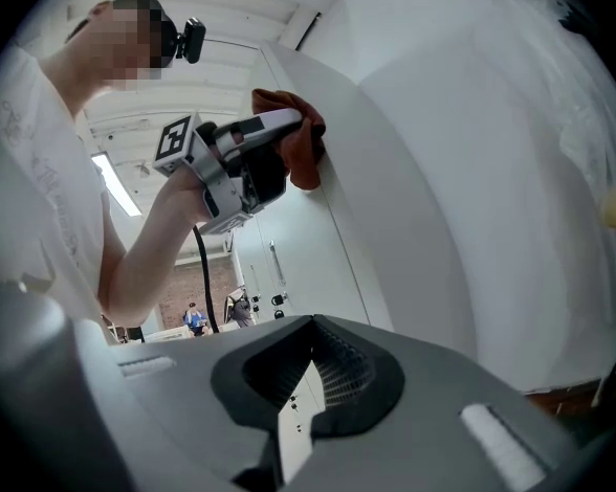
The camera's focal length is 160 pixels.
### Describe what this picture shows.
A person in a white shirt with a head-mounted camera uses a hand-held gripper to hold a reddish-brown cloth against a tall white cabinet-like surface, seen from low down over another gripper.

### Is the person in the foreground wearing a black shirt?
No, it's white.

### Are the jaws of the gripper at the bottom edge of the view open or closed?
They look open, with a gap between them.

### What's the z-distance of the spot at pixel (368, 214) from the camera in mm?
167 millimetres

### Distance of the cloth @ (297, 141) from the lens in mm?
159 millimetres

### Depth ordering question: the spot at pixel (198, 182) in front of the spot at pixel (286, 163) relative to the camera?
Yes

